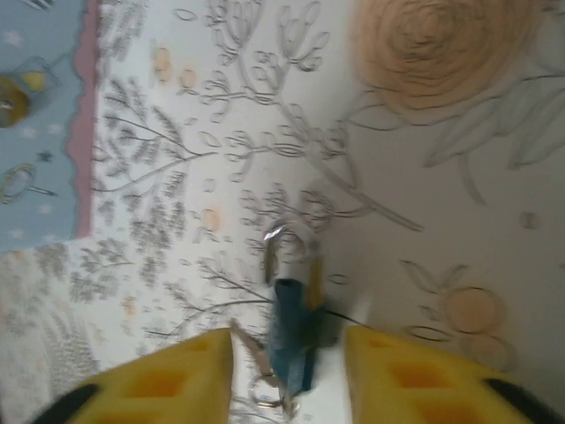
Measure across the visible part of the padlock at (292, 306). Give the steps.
Real size ≈ 1.5 cm
Edge pixels: (273, 307), (323, 305)
Size in the image = √((323 - 273)² + (307 - 305)²) = 50 px
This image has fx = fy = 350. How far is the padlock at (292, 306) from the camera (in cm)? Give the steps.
Depth = focal length · real size / size in the image = 350 · 1.5 / 50 = 10.5 cm
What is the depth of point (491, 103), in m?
0.071
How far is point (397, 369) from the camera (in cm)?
7.1
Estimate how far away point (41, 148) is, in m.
0.173
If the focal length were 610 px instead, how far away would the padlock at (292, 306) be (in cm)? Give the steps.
Depth = focal length · real size / size in the image = 610 · 1.5 / 50 = 18.3 cm
